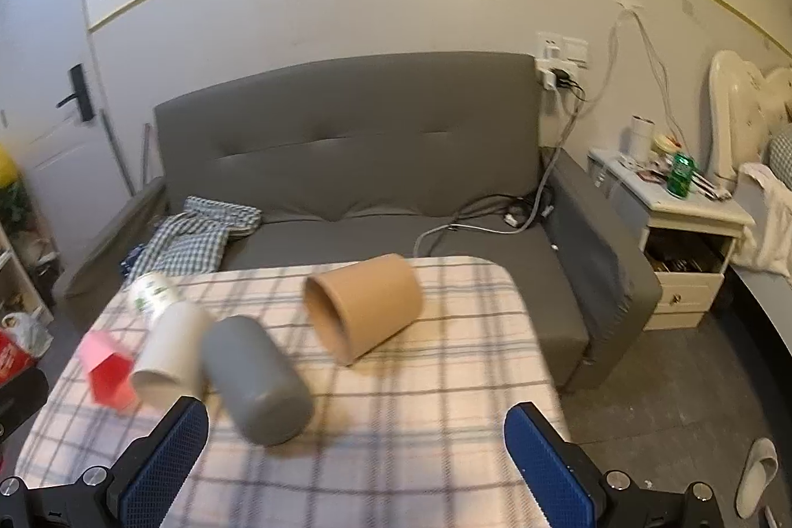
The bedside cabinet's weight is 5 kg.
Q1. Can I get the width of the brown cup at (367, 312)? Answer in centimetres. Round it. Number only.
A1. 8

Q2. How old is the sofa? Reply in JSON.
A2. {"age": null, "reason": "can't tell from the photo"}

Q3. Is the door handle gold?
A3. No, the door handle is black.

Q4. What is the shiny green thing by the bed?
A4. It is a drink can.

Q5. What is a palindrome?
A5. A palindrome is a word or phrase that reads the same forwards and backwards.

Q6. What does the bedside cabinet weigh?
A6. 5 kg

